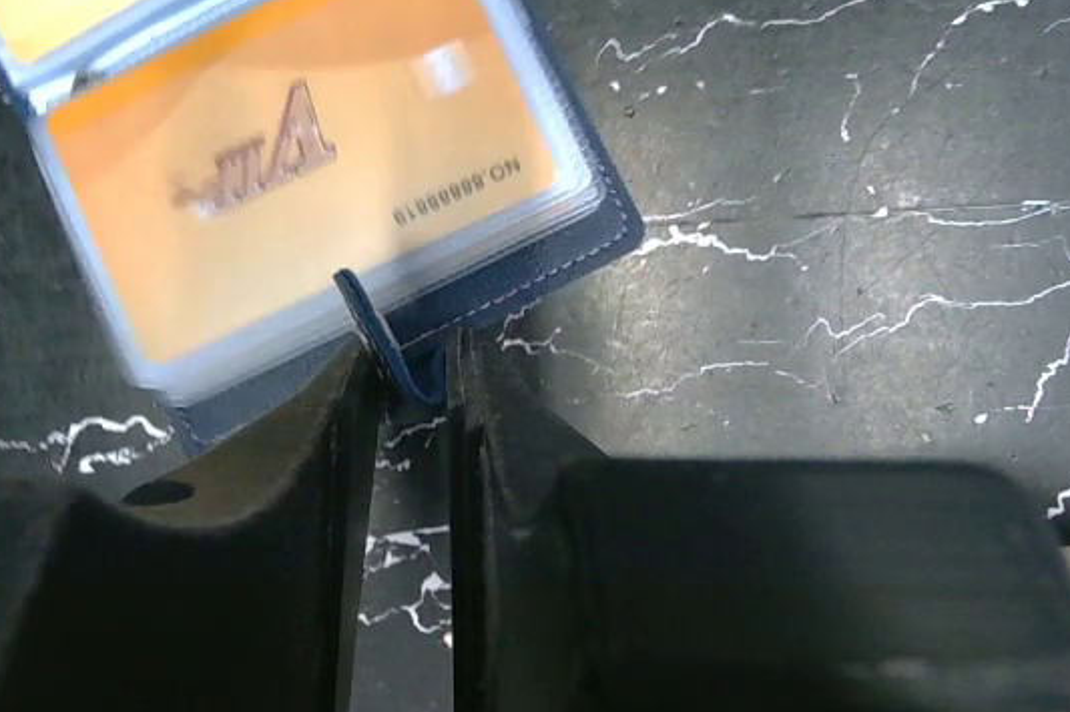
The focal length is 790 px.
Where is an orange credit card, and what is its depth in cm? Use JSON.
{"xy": [346, 125], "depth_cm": 14.1}
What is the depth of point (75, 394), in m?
0.17
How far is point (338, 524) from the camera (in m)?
0.09
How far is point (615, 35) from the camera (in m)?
0.16
